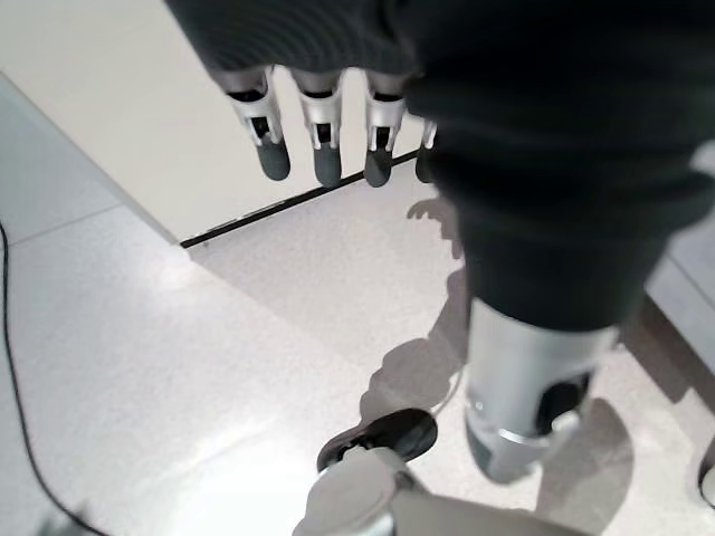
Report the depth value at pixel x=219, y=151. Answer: 46.0 cm
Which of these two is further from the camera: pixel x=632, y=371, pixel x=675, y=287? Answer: Pixel x=632, y=371
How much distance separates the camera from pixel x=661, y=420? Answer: 50.5 cm
